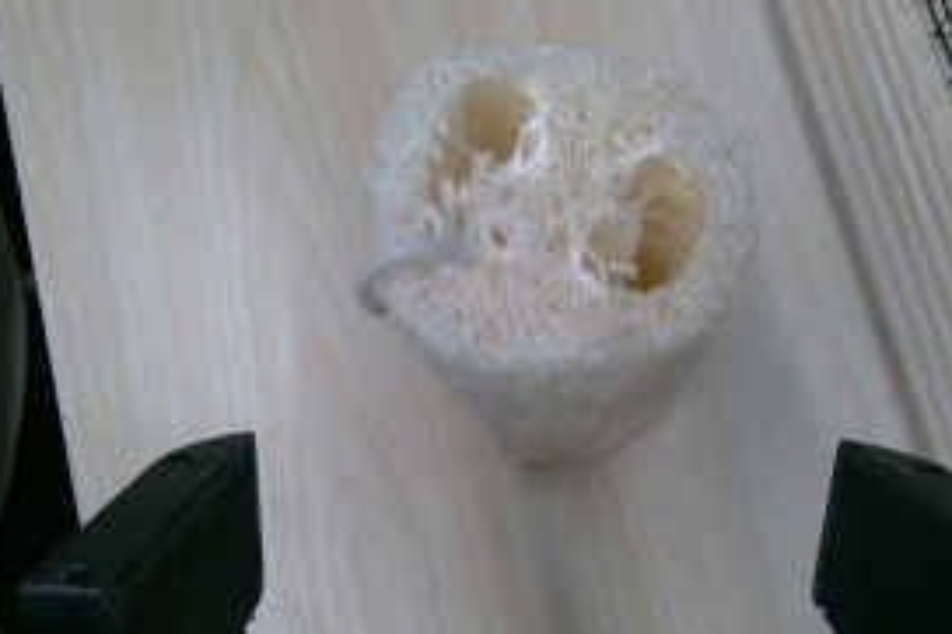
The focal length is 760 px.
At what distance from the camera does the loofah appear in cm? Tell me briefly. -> It's roughly 11.0 cm from the lens.
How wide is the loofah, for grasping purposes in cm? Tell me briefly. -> I'd estimate 5.9 cm.
